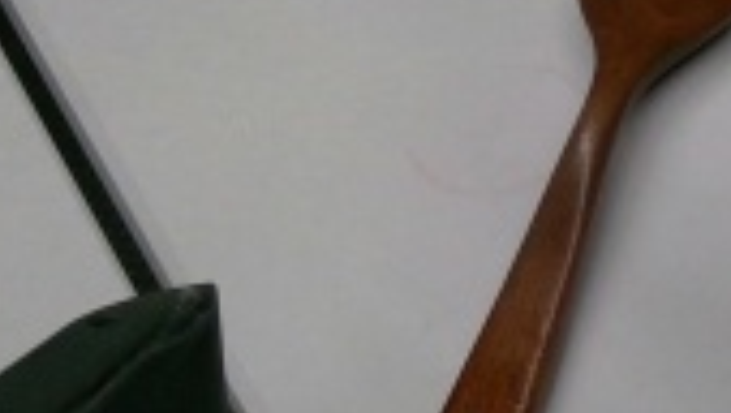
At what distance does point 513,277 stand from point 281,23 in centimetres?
11.4

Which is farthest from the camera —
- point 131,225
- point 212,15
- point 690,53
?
point 212,15

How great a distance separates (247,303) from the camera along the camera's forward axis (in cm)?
18.9

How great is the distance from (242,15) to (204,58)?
0.056 feet

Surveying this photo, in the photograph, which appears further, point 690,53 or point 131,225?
point 131,225

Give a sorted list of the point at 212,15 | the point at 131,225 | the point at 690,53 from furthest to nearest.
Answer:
the point at 212,15, the point at 131,225, the point at 690,53

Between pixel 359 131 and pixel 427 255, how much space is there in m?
0.042

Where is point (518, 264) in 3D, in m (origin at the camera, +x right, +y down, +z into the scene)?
(0.027, 0.010, 0.164)

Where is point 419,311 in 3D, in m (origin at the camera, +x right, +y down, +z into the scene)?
(0.010, 0.019, 0.174)

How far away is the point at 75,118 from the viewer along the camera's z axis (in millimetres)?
248

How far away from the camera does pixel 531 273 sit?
0.531 feet

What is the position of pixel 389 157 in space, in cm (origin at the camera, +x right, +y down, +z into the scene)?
(0.6, -1.0, 20.3)

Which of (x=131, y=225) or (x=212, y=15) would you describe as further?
(x=212, y=15)

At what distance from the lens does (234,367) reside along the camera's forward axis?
17.9cm

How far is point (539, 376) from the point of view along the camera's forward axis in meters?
0.149

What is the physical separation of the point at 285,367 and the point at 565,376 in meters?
0.052

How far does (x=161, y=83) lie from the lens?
0.808 ft

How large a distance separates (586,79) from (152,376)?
0.143 m

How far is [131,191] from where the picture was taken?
223 mm

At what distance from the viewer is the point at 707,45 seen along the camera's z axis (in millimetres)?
194

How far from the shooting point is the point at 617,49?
0.189 meters

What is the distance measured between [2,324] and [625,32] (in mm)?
141
